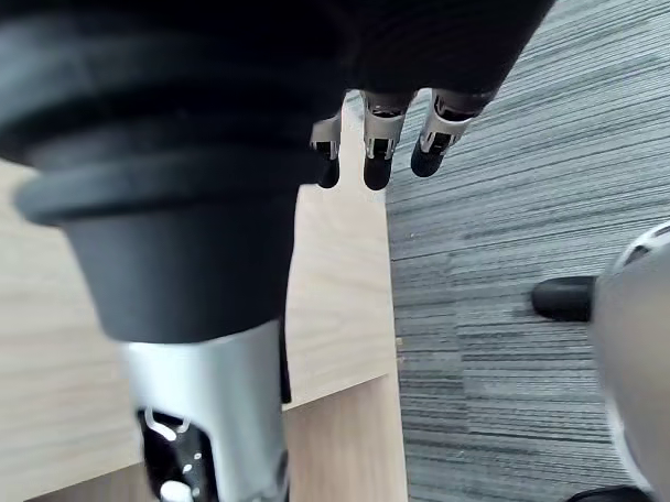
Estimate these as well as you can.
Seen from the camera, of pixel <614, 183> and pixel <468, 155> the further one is pixel <468, 155>.
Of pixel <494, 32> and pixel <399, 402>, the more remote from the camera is pixel <399, 402>.
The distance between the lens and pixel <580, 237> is 522 millimetres.
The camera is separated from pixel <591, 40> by 569 millimetres.
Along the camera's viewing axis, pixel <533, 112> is 594 millimetres out.
